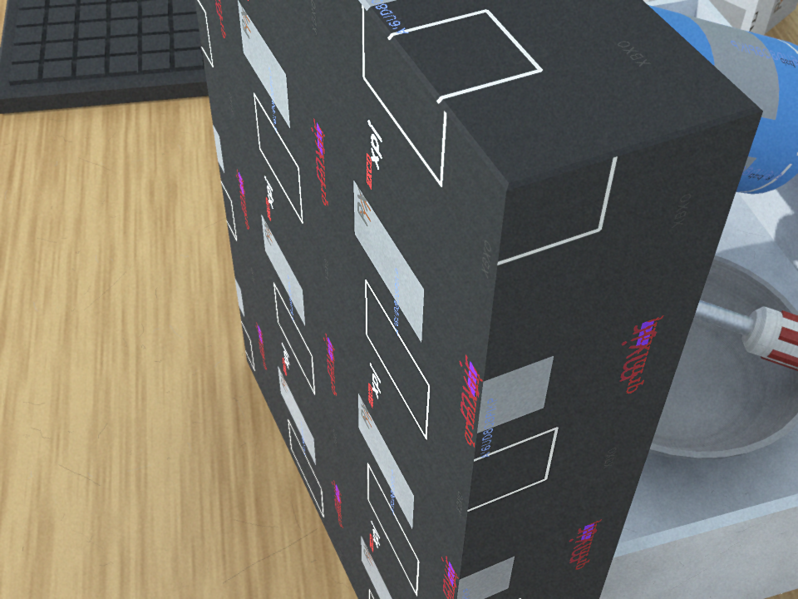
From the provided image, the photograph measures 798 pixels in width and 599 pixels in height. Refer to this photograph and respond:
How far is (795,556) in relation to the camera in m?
0.41

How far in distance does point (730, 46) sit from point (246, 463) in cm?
27.4

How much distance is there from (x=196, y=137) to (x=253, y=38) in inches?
12.66

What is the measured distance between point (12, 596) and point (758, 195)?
1.344ft

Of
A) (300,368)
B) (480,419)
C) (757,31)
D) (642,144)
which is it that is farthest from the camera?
(757,31)

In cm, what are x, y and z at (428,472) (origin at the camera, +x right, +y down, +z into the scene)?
(0.8, 4.4, 27.3)

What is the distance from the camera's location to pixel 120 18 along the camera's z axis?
66.4 cm

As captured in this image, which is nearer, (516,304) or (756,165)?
(516,304)

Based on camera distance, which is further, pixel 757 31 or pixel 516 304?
pixel 757 31

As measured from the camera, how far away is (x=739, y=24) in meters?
0.67

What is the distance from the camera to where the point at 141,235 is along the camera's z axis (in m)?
0.56

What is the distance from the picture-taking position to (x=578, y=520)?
0.28m

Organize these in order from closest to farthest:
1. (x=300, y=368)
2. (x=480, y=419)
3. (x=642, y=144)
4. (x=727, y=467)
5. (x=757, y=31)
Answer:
(x=642, y=144) < (x=480, y=419) < (x=300, y=368) < (x=727, y=467) < (x=757, y=31)

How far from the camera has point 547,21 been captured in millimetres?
208

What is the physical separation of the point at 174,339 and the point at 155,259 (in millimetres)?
56

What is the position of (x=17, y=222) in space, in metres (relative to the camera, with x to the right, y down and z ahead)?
(-0.202, -0.041, 0.565)

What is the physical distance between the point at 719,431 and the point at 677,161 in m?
0.31

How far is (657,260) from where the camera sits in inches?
8.33

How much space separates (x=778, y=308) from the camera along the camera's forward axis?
494 mm

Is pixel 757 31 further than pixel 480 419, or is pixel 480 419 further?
pixel 757 31

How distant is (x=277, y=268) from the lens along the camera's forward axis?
371 mm

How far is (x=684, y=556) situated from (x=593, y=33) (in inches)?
8.97

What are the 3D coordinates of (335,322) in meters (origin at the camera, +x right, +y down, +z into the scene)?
(-0.019, 0.007, 0.316)
